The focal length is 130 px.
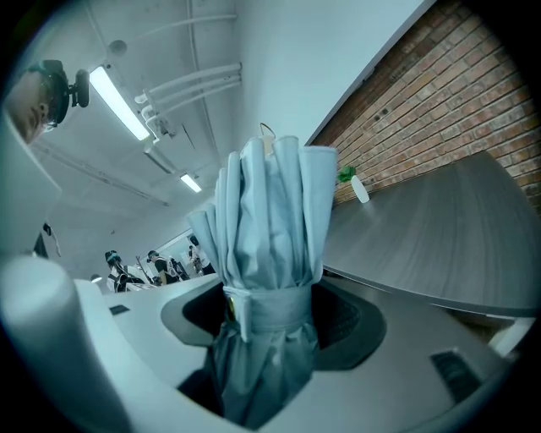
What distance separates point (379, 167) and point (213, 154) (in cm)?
381.1

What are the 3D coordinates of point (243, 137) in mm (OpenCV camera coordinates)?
(-535, -1535, 2325)

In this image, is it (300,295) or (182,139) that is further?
(182,139)

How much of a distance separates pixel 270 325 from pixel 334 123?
126.8 cm

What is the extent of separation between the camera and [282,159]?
7.8 centimetres

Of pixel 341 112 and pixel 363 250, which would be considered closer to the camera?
pixel 363 250

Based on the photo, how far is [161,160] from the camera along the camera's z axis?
1791 millimetres

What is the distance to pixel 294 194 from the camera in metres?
0.079

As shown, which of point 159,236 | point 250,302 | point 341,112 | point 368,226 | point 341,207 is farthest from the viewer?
point 159,236

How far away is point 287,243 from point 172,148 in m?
2.633

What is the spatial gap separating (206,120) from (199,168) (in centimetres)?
170.4

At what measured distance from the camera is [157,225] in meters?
3.974

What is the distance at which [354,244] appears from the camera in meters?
0.464

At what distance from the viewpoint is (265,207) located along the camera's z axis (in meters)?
0.078

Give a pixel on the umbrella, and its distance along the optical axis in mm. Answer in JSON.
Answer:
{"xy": [275, 253], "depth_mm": 80}

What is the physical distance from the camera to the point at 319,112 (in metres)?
0.799

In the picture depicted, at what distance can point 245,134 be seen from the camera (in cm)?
215.6

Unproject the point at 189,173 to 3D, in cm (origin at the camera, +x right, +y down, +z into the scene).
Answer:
(-213.1, -104.1, 295.7)
